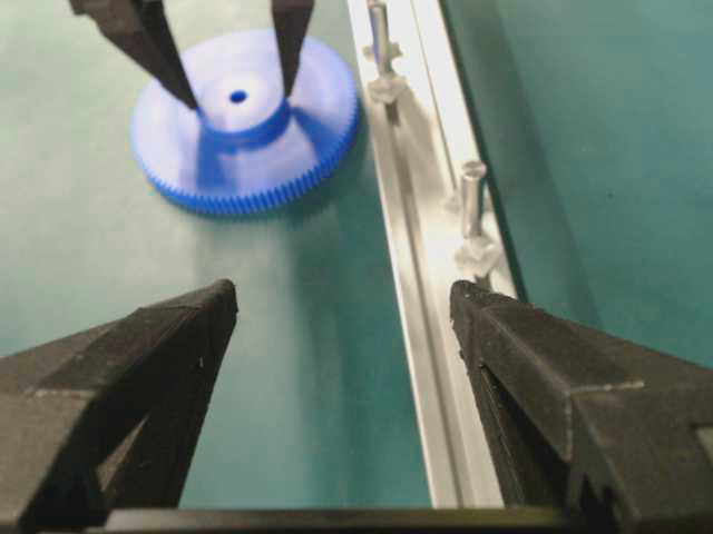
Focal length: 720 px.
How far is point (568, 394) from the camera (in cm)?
9.3
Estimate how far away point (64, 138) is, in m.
0.501
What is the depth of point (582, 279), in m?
0.395
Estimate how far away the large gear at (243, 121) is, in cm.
47.2
